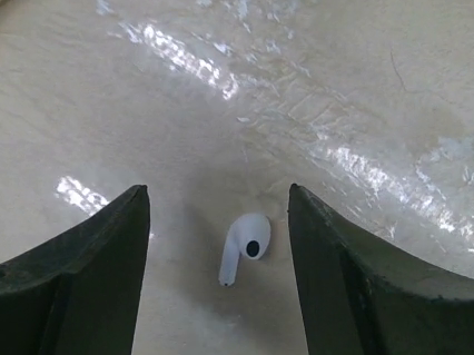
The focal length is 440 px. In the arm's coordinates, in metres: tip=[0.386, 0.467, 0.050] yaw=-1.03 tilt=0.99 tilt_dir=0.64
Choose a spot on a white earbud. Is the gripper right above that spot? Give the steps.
White earbud: at (249, 233)
Where the gripper would land: (228, 194)
Offset right in the image ~ 0.008 m
Offset up in the image ~ -0.015 m
Image right, in the arm's axes = (cos(yaw), sin(yaw)) = (cos(-1.03), sin(-1.03)) = (0.515, -0.857)
Image up, in the arm's axes = (-sin(yaw), cos(yaw)) = (0.857, 0.515)
Move = offset right * image right + offset up * image up = 0.008 * (0.515, -0.857) + (-0.015) * (0.857, 0.515) = (-0.009, -0.015) m
Target = tip + move = (0.386, 0.467) + (-0.009, -0.015) = (0.377, 0.452) m
Length of the move = sqrt((-0.009)**2 + (-0.015)**2) = 0.017 m
Lined up (within 0.02 m)? 0.017 < 0.02, so yes
